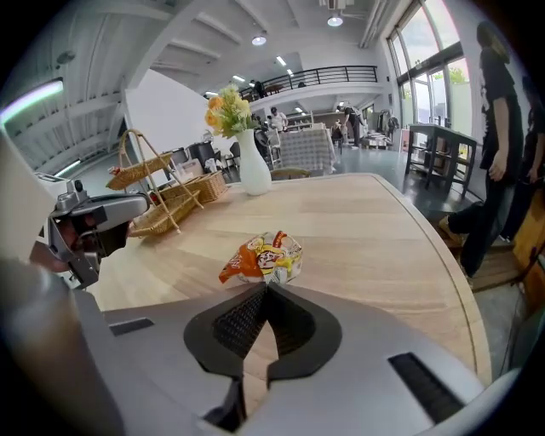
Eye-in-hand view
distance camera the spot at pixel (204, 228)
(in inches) 12.3 in.
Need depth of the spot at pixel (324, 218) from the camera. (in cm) 24.9 cm.
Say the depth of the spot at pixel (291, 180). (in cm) 47.3 cm.
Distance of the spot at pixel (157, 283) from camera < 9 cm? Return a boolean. False
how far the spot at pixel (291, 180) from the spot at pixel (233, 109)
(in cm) 30.4 cm.
